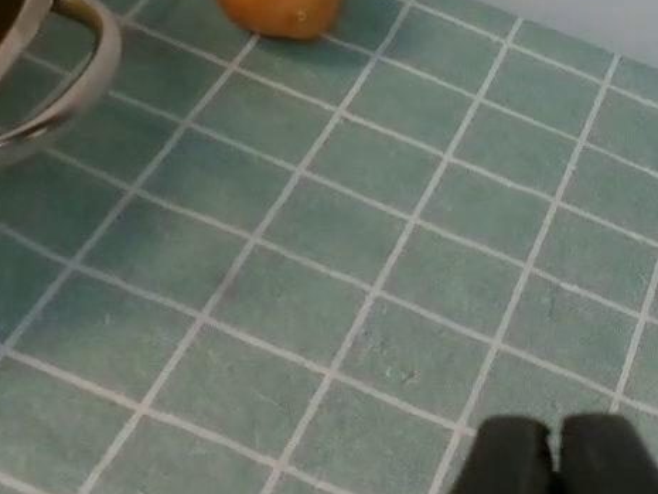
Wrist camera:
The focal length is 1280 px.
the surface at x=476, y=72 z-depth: 56.2 centimeters
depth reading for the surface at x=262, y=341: 45.5 centimeters
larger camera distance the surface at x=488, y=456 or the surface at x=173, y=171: the surface at x=173, y=171
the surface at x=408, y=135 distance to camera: 53.1 centimeters
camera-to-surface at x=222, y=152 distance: 50.9 centimeters
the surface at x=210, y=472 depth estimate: 42.1 centimeters
